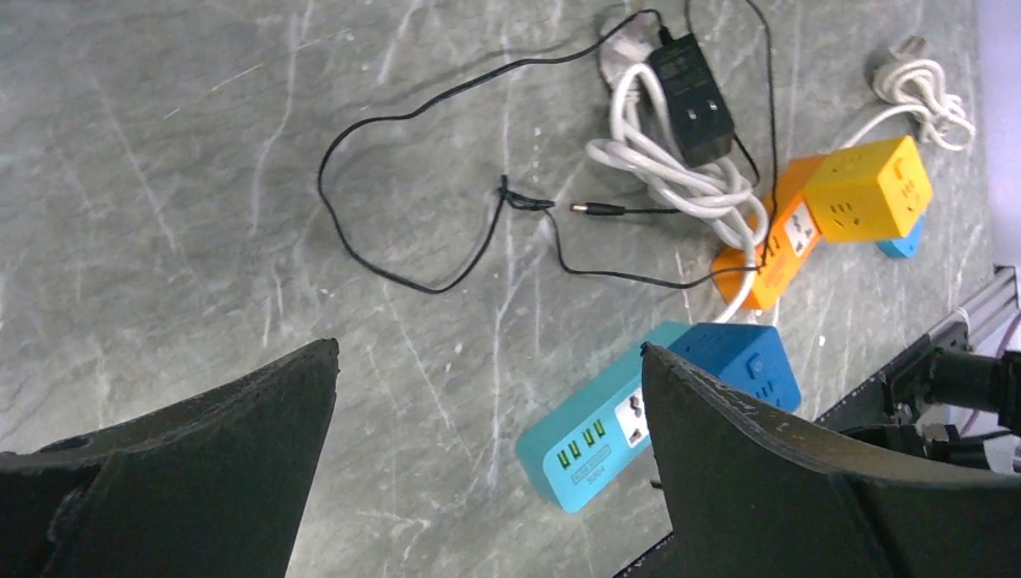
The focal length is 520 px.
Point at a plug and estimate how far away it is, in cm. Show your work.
Location: (700, 113)
Edges: (670, 35), (714, 160)
Size in pixels = √((714 − 670)² + (160 − 35)²) = 133 px
Physical size ≈ 8.6 cm
Distance = focal length × physical size ÷ size in pixels = 520 × 8.6 ÷ 133 = 33.6 cm
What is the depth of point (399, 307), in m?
0.291
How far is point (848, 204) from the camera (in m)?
0.403
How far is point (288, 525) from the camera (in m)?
0.117
